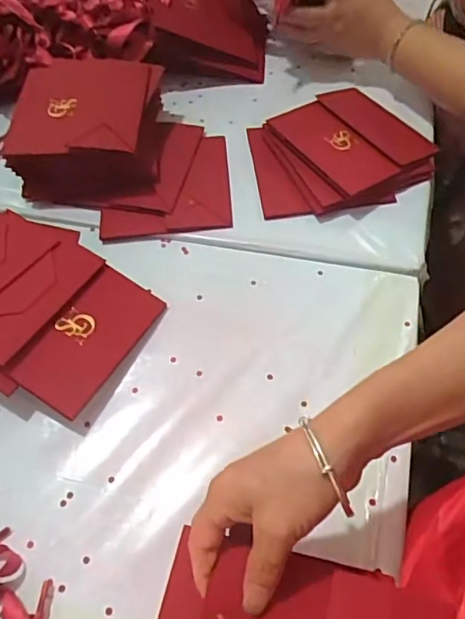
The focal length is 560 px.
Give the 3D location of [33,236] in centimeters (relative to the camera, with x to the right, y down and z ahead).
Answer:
(-19.1, -7.0, 52.8)

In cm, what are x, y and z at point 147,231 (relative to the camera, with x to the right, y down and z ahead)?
(-8.8, -8.1, 57.5)

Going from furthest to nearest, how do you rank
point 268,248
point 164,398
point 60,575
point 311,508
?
1. point 268,248
2. point 164,398
3. point 60,575
4. point 311,508

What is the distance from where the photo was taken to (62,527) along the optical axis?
431 mm

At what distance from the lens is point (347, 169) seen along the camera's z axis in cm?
59.4

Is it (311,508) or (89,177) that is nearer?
(311,508)

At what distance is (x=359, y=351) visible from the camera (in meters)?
0.50

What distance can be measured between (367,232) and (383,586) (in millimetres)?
343

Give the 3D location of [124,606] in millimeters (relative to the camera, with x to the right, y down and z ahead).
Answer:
(-77, 211, 401)

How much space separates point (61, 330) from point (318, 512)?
28.7 cm

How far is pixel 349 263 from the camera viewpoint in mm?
550

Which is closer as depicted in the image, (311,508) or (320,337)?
(311,508)

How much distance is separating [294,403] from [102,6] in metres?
0.53

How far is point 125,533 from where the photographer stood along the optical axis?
0.43 meters

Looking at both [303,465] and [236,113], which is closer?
[303,465]

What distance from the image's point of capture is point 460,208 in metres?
0.66

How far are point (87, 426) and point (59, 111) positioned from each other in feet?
1.10

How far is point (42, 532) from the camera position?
0.43m

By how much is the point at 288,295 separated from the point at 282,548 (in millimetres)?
277

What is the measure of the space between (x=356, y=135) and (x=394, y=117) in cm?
6.7

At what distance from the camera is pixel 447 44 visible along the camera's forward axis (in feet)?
1.89

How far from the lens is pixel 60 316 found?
0.49 metres

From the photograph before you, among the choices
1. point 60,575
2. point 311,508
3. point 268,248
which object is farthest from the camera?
point 268,248
